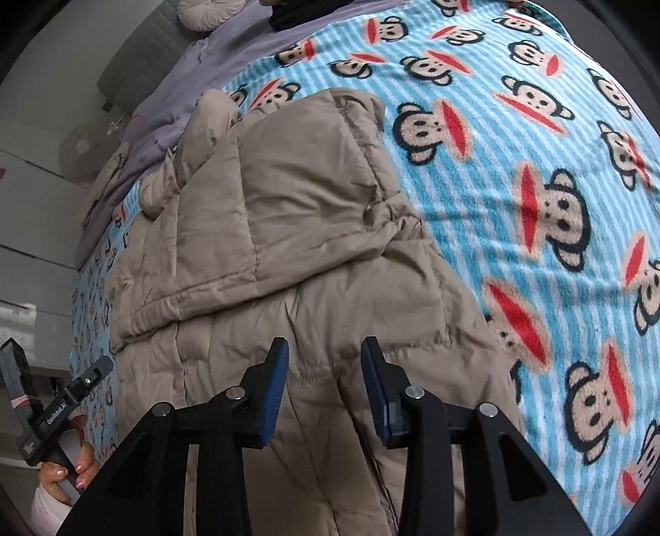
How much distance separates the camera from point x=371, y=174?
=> 15.0 cm
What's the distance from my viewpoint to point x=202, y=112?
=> 22.5 cm
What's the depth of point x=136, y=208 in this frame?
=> 43.8 cm
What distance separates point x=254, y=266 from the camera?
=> 16.6 cm
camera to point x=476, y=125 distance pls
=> 15.1 cm
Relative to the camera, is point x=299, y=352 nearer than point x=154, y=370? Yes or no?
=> yes
